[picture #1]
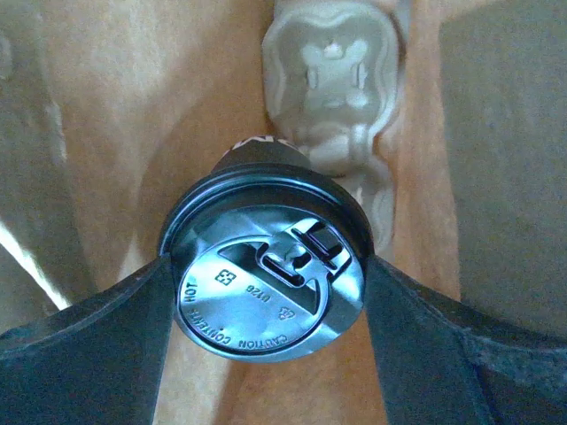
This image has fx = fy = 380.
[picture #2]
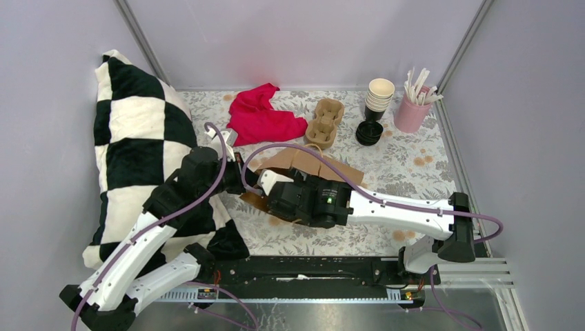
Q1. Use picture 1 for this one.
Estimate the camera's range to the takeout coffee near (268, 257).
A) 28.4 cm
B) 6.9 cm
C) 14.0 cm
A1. C

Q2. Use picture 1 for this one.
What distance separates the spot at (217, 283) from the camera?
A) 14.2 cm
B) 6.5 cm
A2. A

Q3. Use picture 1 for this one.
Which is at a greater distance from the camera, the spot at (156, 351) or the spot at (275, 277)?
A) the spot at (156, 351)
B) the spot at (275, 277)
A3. B

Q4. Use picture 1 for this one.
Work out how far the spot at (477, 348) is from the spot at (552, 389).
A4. 1.7 cm

